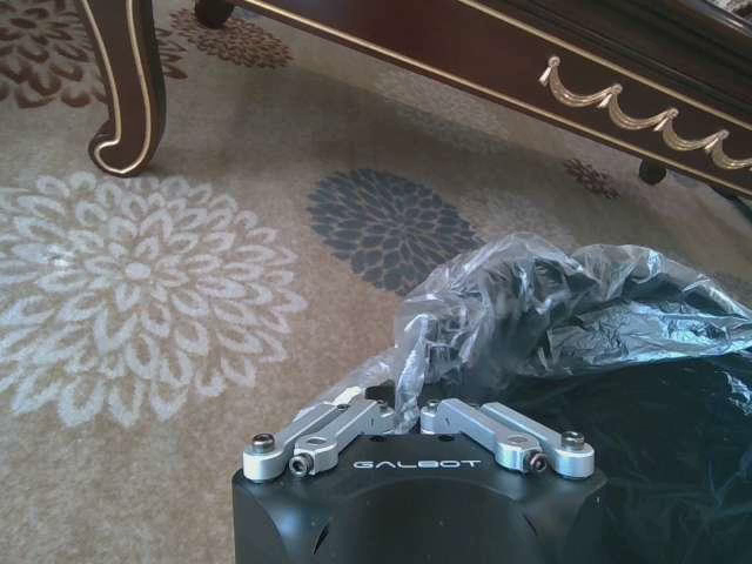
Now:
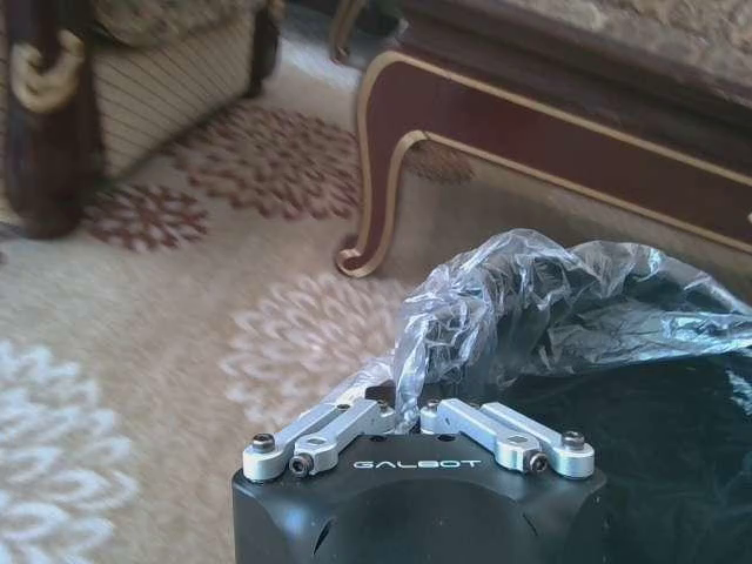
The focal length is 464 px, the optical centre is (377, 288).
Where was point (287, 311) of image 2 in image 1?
[18, 222]
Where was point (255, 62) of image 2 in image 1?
out of view
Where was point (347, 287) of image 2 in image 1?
[111, 187]
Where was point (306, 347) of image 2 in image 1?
[44, 263]
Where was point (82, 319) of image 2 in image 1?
out of view
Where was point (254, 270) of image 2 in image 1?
out of view
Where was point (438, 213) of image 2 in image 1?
[243, 100]
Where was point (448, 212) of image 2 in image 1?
[255, 99]
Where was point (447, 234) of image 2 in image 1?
[251, 124]
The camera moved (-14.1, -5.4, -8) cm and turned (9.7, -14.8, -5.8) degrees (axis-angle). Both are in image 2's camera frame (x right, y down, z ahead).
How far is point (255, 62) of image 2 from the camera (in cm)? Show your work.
In image 1: out of view, so can't triangulate
Estimated depth ~ 127.3 cm
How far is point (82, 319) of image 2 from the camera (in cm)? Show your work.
In image 1: out of view, so can't triangulate
Estimated depth ~ 66.1 cm
